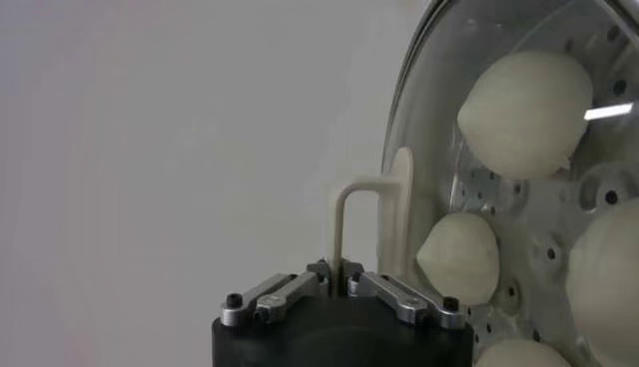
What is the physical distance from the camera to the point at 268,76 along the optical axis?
0.50 m

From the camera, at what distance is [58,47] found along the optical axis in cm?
46.8

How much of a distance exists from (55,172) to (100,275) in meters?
0.17

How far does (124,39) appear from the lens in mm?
477

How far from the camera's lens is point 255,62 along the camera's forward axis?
1.621ft

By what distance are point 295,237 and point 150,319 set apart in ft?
0.85

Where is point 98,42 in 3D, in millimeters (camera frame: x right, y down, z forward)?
(-324, -208, 474)

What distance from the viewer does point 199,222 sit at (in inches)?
19.77

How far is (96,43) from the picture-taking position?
474 mm

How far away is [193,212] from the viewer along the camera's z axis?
50.0 centimetres

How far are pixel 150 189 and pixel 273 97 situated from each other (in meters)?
0.23

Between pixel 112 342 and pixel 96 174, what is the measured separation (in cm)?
26.1

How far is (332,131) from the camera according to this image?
509mm

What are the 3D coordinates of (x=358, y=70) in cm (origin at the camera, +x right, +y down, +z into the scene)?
(5.9, -17.7, 50.6)

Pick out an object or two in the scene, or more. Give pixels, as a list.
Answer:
- handle [401, 204]
